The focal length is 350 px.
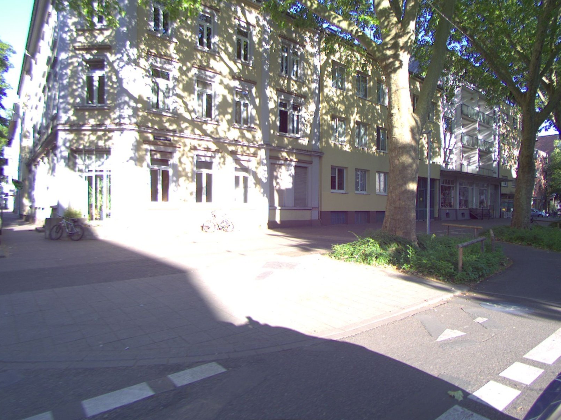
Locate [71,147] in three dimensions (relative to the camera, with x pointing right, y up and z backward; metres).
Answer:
(-9.23, 2.65, -15.46)

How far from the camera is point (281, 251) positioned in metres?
11.2

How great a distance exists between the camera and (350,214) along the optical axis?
81.8 feet

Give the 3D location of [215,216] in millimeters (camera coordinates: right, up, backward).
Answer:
(-3348, -327, -18190)

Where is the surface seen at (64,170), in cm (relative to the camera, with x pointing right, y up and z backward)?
(-967, 170, -1573)

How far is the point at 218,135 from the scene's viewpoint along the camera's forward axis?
60.1 ft

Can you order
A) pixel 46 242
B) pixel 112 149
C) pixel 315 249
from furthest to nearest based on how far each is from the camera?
1. pixel 112 149
2. pixel 46 242
3. pixel 315 249

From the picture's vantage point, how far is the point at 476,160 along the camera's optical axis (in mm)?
38424

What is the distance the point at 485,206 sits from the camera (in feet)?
132

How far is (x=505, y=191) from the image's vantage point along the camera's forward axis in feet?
145

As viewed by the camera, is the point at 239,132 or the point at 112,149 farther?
the point at 239,132

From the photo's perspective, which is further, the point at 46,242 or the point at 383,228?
the point at 46,242

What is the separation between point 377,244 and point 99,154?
512 inches

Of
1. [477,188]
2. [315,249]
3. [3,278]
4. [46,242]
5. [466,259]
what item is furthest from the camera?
[477,188]

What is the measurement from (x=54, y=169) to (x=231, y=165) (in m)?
8.94

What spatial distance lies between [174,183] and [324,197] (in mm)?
10200

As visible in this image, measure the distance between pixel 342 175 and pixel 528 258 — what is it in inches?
630

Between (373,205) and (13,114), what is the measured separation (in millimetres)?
43201

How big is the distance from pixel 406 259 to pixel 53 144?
655 inches

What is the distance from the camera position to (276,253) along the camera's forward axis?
10.7 m

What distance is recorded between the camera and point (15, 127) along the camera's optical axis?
47193mm

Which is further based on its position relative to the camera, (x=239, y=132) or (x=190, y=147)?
(x=239, y=132)

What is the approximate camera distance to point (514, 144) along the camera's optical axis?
4694cm
